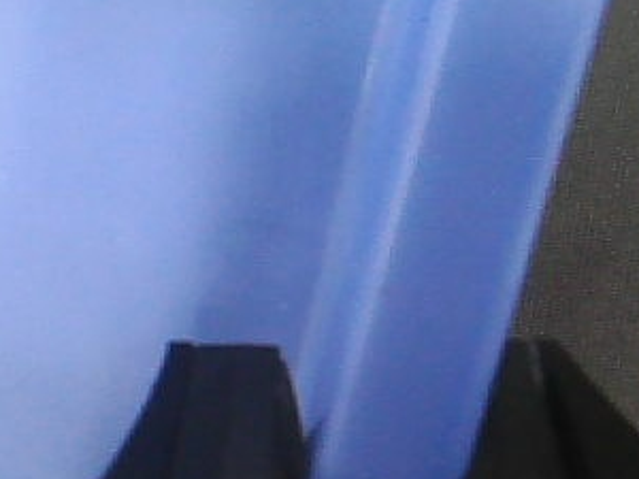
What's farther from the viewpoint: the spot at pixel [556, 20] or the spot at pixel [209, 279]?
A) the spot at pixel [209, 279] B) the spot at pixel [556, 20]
A)
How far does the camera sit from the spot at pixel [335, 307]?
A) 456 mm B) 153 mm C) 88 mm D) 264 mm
B)
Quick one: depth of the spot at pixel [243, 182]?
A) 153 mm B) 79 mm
A)
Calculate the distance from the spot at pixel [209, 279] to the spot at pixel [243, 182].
16 mm
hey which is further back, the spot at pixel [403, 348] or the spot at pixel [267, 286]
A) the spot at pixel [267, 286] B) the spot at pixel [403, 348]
A)
